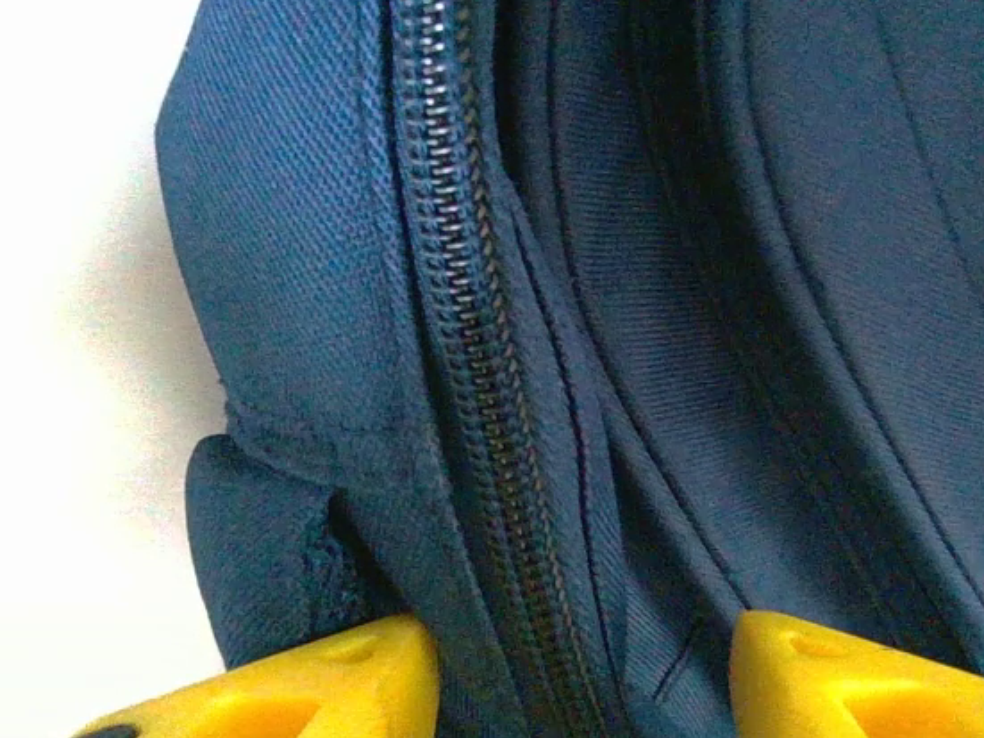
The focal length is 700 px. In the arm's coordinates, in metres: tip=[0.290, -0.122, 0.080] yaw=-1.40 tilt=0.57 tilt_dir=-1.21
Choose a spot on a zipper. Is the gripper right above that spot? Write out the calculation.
Zipper: pixel (474, 406)
Spot straight below the gripper: (584, 648)
Error right in the picture ≈ -0.015 m
Error up in the picture ≈ 0.038 m
Picture right, in the arm's axes = (cos(yaw), sin(yaw)) = (cos(-1.40), sin(-1.40)) = (0.170, -0.985)
Picture up, in the arm's axes = (-sin(yaw), cos(yaw)) = (0.985, 0.170)
Move = error right × picture right + error up × picture up = -0.015 × (0.170, -0.985) + 0.038 × (0.985, 0.170) = (0.035, 0.021) m
Target = tip + move = (0.290, -0.122) + (0.035, 0.021) = (0.325, -0.101) m
Distance to move = √(0.035² + 0.021²) = 0.041 m
Lined up (within 0.02 m)? 0.041 ≥ 0.02, so no
